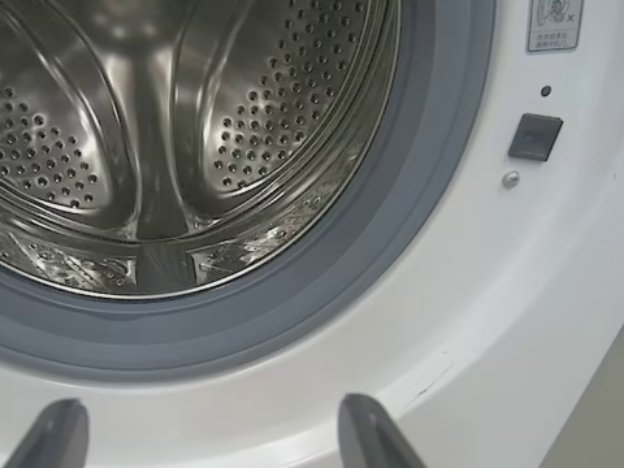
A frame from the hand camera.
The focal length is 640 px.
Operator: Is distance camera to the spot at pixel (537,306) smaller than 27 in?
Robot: yes
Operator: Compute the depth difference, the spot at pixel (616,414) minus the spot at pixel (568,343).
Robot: approximately 30.0 in
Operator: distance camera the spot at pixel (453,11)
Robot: approximately 12.6 in
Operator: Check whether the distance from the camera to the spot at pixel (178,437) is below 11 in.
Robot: no
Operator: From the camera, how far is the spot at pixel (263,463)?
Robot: approximately 16.6 in
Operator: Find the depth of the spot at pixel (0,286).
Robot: approximately 13.9 in
